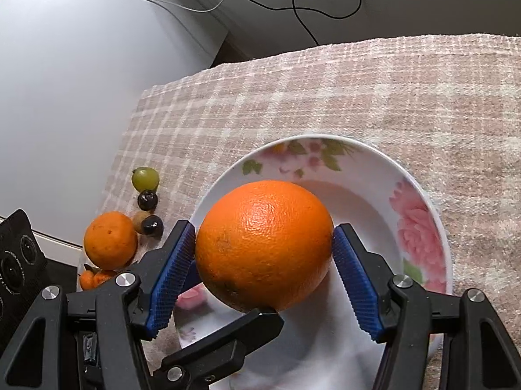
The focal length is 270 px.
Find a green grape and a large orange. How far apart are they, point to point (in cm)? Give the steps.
Green grape: pixel (145, 178), depth ≈ 30.5 cm
Large orange: pixel (263, 246), depth ≈ 10.0 cm
Offset across the image ≈ 14.1 cm
Depth offset = 30.5 - 10.0 = 20.5 cm
Total distance = √(offset across the image² + depth offset²) = √(14.1² + 20.5²) = 24.9 cm
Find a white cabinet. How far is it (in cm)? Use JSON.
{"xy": [39, 56], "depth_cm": 34.2}
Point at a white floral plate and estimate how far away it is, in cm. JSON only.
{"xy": [421, 228], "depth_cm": 10.4}
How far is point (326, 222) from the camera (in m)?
0.12
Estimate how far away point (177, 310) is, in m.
0.17
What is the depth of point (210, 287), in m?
0.11
